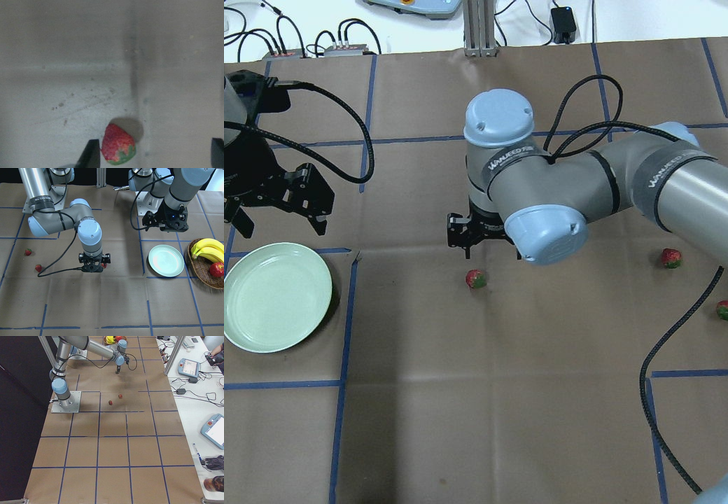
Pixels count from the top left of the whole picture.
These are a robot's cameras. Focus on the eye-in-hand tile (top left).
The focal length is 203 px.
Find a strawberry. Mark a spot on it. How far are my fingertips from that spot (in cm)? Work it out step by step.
Where the fingertips would meet: at (154, 146), depth: about 16.0 cm
Strawberry: at (117, 145), depth: about 18.5 cm
Ahead = object depth - fingertip depth = 18.5 - 16.0 = 2.5 cm
Right of the fingertips: about -3.2 cm
Down from the fingertips: about 0.8 cm
Straight-line distance = sqrt(ahead^2 + right^2 + down^2) = sqrt(2.5^2 + (-3.2)^2 + 0.8^2) = 4.1 cm
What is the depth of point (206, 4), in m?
0.171
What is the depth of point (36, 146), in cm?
21.1
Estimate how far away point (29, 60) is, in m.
0.189
